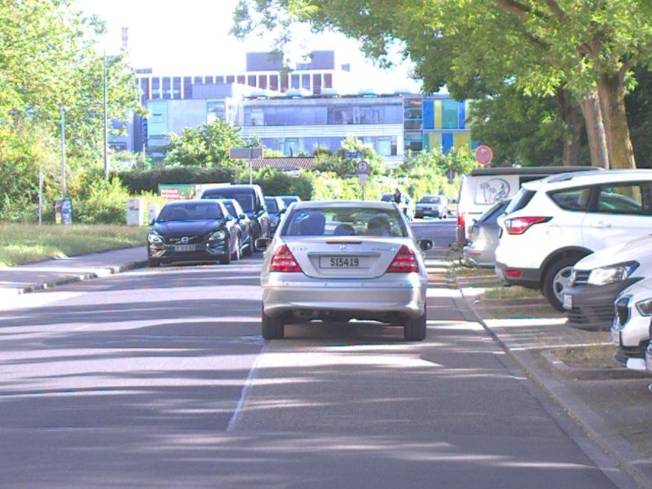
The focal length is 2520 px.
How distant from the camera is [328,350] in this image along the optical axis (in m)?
25.8

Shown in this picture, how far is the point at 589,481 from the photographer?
573 inches

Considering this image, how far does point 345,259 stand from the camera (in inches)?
964

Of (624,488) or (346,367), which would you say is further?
(346,367)

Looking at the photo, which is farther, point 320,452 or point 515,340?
point 515,340

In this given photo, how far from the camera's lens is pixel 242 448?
52.3 feet

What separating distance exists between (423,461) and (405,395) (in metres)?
4.78

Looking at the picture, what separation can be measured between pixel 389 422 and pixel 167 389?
3.16 meters

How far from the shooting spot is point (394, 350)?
85.1 feet

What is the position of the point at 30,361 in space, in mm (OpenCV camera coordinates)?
(-2885, 1133, 24567)

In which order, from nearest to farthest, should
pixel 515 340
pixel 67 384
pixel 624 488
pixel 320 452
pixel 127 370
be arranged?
pixel 624 488, pixel 320 452, pixel 67 384, pixel 127 370, pixel 515 340

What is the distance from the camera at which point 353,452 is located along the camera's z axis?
1567cm

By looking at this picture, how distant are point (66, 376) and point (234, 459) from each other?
7.21 meters

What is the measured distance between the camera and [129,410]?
18968mm

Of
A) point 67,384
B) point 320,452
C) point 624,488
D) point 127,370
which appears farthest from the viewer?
point 127,370

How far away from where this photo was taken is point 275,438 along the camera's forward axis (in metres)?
16.6

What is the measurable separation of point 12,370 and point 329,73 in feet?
110

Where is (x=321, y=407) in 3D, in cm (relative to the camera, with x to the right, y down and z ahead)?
(-3, 123, 1913)

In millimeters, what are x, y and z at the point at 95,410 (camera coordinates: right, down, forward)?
(-1724, 1237, 18841)

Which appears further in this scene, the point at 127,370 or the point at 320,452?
the point at 127,370

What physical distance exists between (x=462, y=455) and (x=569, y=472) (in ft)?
3.13

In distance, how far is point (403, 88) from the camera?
4936cm

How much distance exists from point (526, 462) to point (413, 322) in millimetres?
8946
